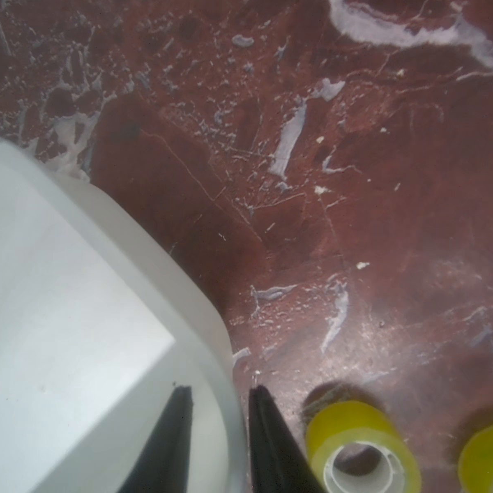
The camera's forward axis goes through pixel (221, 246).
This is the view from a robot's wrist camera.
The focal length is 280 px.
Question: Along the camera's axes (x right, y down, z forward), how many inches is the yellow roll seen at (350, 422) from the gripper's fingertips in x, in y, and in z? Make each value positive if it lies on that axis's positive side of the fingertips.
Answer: 2.5, 1.2, 1.5

